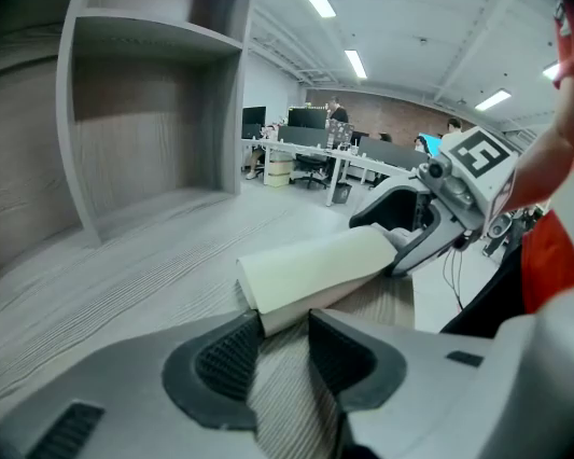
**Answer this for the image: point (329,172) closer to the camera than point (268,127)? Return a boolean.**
false

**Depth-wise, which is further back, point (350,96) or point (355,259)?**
Point (350,96) is further.

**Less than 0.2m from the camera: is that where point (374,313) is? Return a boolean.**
true

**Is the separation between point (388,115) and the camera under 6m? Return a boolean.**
true

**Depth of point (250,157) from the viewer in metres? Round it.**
Roughly 3.2m.

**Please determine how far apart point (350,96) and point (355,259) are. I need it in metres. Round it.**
Approximately 5.2m.

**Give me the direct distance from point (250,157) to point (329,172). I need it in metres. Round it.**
Best guess: 1.7m.

